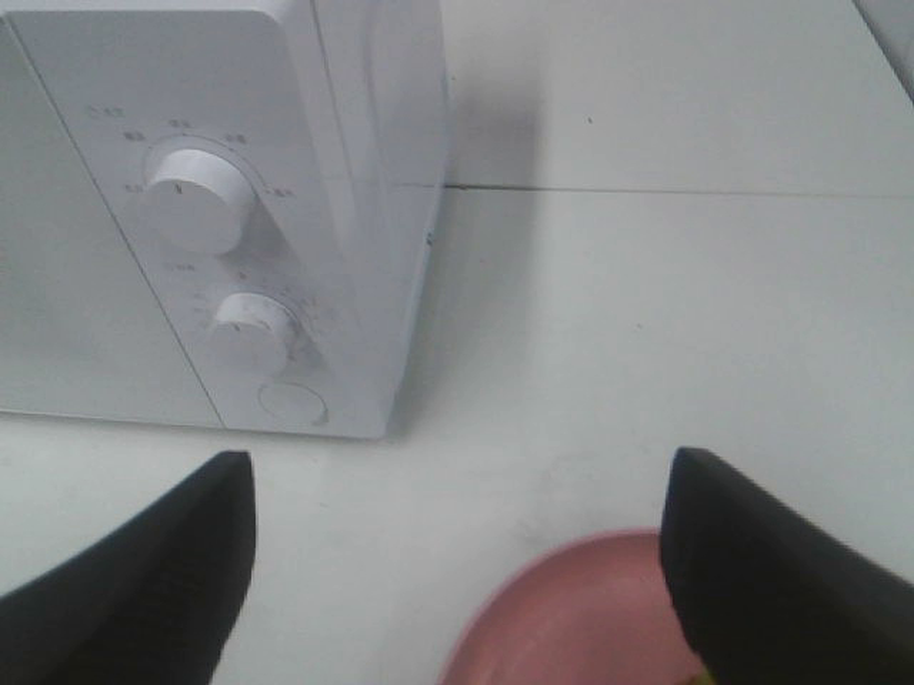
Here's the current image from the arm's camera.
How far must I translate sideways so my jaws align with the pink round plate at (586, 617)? 6.4 centimetres to the right to line up with the pink round plate.
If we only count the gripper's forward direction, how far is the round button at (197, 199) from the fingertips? The round button at (197, 199) is 15.9 centimetres ahead.
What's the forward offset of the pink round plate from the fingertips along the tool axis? Around 16.2 centimetres forward.
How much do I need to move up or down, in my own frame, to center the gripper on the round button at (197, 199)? Target offset 1.9 centimetres up.
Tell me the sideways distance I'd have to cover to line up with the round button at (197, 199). For the round button at (197, 199): 9.1 centimetres to the left.
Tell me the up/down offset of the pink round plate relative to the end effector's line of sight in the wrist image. Estimate: 18.1 centimetres down.
